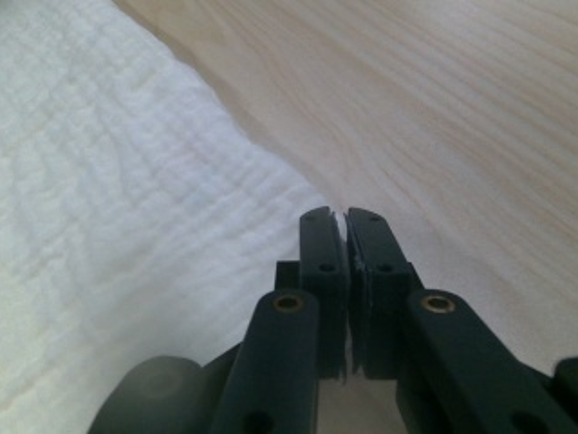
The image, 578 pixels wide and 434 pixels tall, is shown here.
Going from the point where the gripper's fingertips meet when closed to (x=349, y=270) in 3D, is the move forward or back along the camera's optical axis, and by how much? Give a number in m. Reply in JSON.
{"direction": "back", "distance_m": 0.028}

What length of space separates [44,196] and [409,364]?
132 mm

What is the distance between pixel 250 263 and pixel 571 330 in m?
0.082

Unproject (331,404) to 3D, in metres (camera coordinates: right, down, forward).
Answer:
(0.010, 0.045, 0.093)

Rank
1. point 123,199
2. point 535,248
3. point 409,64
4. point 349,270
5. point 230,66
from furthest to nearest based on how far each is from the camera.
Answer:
point 230,66
point 409,64
point 123,199
point 535,248
point 349,270

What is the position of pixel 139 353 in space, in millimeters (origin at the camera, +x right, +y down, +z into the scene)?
(-35, 32, 94)

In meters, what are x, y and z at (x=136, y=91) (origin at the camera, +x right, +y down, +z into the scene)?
(-0.063, -0.052, 0.165)

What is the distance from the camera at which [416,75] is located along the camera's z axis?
0.142 m

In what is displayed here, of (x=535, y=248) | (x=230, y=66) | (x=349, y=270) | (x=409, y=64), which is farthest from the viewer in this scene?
(x=230, y=66)

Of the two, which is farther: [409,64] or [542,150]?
[409,64]

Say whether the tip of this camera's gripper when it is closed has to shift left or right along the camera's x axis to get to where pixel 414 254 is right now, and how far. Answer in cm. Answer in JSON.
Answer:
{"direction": "right", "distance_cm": 2.3}

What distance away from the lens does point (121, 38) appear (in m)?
0.185

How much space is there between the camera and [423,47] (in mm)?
148

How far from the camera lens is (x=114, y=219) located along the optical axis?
120 mm

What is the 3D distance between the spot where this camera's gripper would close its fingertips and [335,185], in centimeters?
2.3

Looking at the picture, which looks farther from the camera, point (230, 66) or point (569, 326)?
point (230, 66)

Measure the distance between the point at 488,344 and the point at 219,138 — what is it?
10.5 cm

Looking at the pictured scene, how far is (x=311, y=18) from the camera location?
170mm

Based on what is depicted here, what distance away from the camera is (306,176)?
0.426ft

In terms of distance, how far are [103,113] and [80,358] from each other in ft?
0.340

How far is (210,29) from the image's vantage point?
18.2 centimetres

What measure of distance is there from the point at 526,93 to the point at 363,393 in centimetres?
11.0

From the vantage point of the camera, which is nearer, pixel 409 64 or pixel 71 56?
pixel 409 64

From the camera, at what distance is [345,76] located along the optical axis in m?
0.149

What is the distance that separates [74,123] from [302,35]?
0.101 metres

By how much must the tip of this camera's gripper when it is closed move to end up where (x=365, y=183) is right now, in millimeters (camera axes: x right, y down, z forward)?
(11, -17, 14)

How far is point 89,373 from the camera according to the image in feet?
0.308
